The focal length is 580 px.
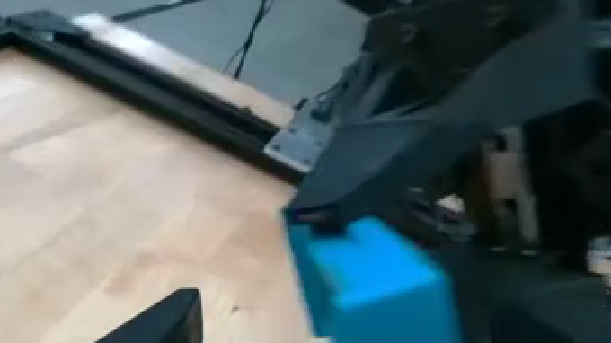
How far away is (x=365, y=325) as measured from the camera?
83 millimetres

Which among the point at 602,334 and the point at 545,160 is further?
the point at 545,160

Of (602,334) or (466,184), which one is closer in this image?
(602,334)

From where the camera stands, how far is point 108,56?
2.003 ft

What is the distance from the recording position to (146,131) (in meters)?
0.540

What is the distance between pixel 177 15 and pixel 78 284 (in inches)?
140.39

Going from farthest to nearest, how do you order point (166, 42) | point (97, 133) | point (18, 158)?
point (166, 42) > point (97, 133) > point (18, 158)

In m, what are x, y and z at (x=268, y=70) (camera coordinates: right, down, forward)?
(-0.214, -0.573, 3.374)

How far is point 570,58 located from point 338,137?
54mm

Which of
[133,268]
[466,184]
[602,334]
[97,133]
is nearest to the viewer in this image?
[602,334]

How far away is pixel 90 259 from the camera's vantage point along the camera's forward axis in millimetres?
375

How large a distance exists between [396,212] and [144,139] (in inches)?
9.54

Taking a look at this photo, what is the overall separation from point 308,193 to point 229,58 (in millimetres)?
3377

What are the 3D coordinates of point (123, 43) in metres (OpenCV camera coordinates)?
(-0.213, -0.148, 0.681)

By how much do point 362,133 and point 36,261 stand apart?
11.59 inches

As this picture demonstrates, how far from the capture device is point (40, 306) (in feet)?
1.072

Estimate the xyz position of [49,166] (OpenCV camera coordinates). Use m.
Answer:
(-0.197, -0.004, 0.443)

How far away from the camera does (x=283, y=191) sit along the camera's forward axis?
544 mm

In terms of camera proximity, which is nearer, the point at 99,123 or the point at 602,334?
the point at 602,334

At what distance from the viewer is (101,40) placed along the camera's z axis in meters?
0.638

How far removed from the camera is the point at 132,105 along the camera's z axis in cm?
57.3

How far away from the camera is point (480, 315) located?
13.9 cm

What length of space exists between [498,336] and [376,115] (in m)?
0.062
